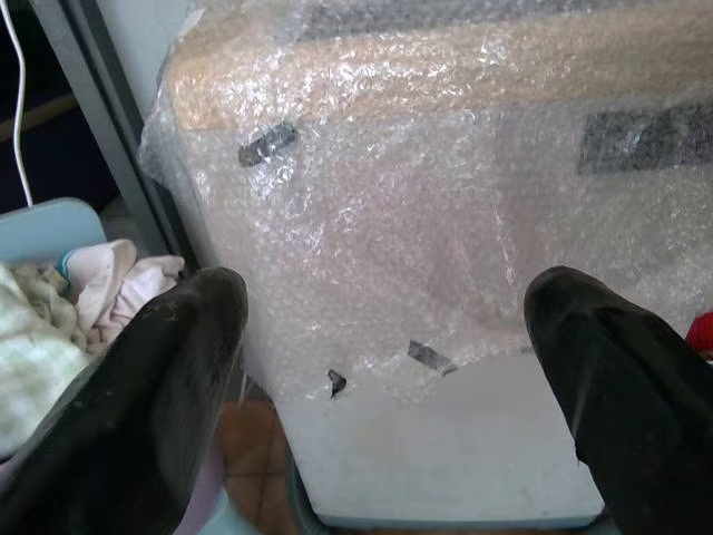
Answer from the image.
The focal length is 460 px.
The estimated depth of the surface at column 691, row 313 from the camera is 383mm.
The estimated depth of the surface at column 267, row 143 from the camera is 330mm.
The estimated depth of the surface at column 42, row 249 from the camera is 573mm.
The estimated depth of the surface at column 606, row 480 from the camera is 75mm.
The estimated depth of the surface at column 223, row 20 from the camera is 308mm.
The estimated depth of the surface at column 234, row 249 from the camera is 377mm.
